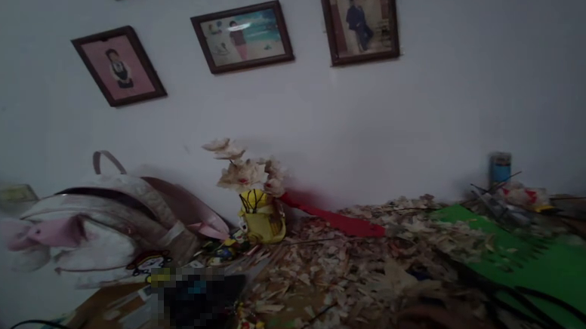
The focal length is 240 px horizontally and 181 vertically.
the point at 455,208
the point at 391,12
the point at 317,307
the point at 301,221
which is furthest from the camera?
the point at 301,221

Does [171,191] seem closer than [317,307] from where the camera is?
No

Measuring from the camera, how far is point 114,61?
585 mm

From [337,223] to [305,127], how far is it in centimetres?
34.1

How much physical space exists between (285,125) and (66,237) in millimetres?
506

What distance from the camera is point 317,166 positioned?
0.658m

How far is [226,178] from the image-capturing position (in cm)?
38.7

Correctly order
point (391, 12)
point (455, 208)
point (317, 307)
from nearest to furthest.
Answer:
point (317, 307) → point (391, 12) → point (455, 208)

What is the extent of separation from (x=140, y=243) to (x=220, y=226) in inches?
9.50

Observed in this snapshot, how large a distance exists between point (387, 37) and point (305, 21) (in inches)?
7.39

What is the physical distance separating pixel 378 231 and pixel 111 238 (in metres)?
0.541

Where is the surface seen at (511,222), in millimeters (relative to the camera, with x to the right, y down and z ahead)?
(503, 179, 514)

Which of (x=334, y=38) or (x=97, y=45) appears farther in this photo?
(x=97, y=45)

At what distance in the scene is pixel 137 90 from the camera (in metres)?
0.609

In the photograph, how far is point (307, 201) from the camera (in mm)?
669

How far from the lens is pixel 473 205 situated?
2.000ft

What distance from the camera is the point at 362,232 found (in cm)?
55.7

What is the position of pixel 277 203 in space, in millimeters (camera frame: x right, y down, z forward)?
(-41, 140, 637)

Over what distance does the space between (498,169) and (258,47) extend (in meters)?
0.709

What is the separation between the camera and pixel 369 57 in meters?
0.518

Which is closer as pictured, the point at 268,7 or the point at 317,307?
the point at 317,307

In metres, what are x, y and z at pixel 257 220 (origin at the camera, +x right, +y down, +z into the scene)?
(-0.085, 0.185, 0.597)

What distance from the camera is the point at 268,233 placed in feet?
2.012
